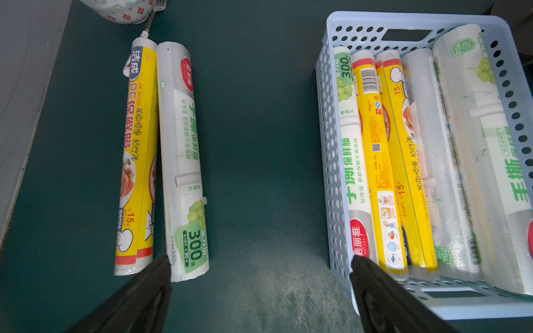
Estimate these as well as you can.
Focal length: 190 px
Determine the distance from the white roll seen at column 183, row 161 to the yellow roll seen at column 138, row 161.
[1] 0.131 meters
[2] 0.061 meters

2

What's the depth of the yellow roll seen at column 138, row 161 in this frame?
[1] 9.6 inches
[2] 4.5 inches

1

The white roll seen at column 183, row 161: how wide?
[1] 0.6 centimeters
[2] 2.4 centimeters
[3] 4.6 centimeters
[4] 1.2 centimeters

3

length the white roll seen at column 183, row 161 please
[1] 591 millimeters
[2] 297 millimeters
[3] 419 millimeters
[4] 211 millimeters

2

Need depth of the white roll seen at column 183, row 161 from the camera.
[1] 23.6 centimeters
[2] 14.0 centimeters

1

